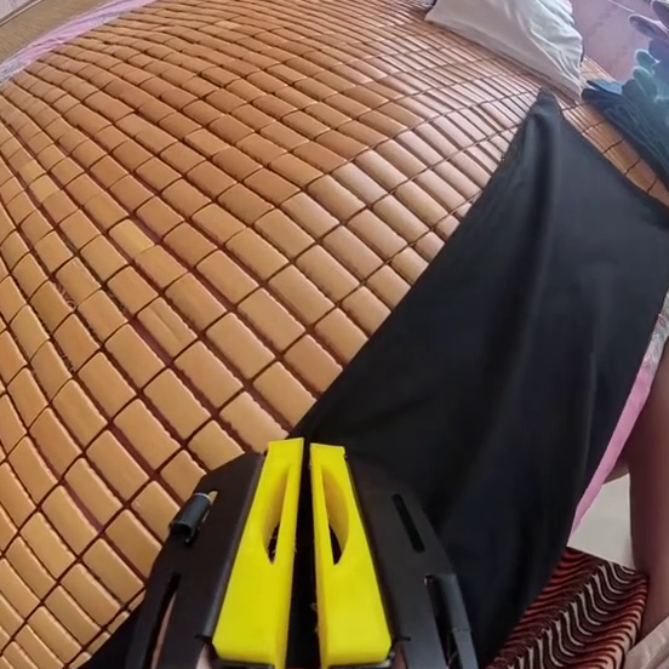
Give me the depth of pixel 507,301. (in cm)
About 21.8 cm

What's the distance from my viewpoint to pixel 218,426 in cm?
About 16.7 cm

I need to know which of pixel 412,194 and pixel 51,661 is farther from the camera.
Pixel 412,194

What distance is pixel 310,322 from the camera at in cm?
About 19.7 cm

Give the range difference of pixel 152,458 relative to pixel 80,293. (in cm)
About -3.2 cm

